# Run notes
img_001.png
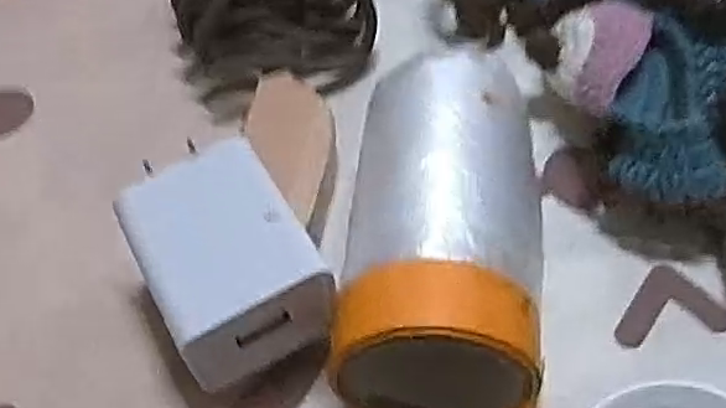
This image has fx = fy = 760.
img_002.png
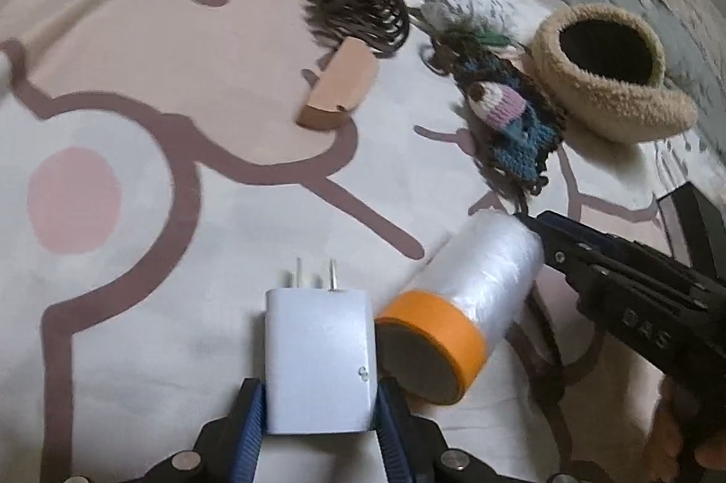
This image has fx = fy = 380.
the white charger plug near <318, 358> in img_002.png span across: 3 centimeters
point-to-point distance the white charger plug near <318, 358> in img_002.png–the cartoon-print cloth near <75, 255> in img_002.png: 9 centimeters
